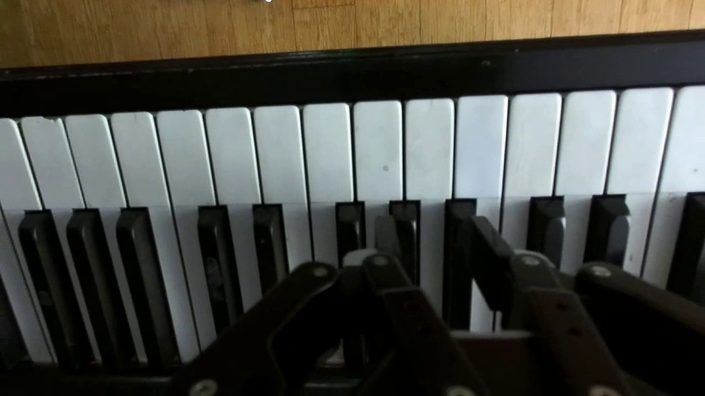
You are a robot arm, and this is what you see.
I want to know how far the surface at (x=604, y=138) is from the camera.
about 183 mm

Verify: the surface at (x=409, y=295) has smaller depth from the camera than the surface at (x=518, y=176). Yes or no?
yes

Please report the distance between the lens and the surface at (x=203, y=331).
about 229 mm

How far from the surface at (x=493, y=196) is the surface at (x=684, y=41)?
about 108 mm

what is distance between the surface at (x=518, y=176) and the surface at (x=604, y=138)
about 40 mm

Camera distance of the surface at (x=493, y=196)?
about 195 mm

